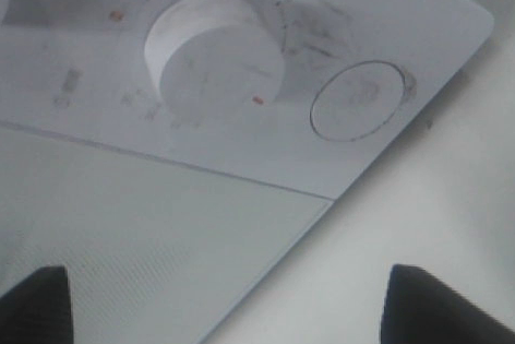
How far ahead of the fingertips is the round button located at (361, 97), measured along the gripper's pointing direction? Roughly is fine. Write numbers in words.

three inches

Determine the left-right offset of the round button located at (361, 97) from the fingertips. Roughly is fine. Write numbers in words.

right two inches

